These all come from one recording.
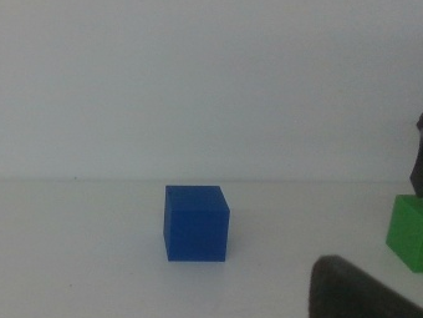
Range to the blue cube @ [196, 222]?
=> 0.483 metres
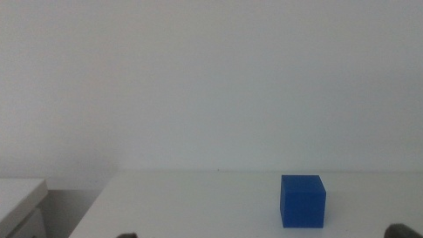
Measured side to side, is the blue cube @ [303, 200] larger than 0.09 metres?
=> no
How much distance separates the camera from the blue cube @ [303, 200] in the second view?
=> 0.484 metres
